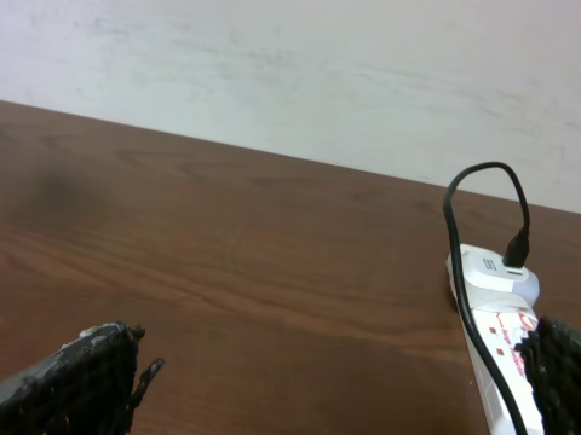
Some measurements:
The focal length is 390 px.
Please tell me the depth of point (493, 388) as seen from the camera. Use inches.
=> 10.2 inches
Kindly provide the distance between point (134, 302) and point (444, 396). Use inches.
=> 9.9 inches
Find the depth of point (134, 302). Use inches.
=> 13.1 inches
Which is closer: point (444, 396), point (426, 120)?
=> point (444, 396)
